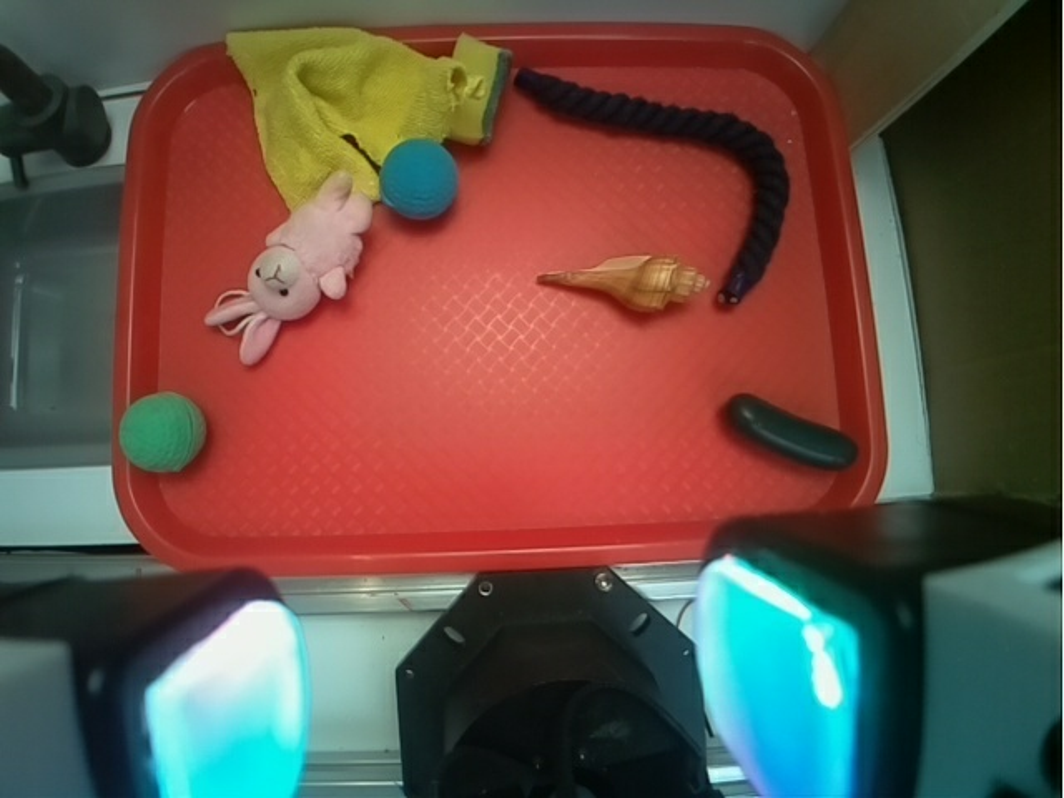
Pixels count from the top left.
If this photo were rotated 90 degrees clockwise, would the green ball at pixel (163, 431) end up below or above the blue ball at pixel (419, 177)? Above
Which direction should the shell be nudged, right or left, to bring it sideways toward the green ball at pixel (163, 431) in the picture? Left
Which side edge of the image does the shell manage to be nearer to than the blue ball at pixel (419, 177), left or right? Right
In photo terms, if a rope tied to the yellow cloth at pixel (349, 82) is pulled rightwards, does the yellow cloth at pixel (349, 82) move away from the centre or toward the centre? Toward the centre
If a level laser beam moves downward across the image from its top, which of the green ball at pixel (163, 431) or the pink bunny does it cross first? The pink bunny
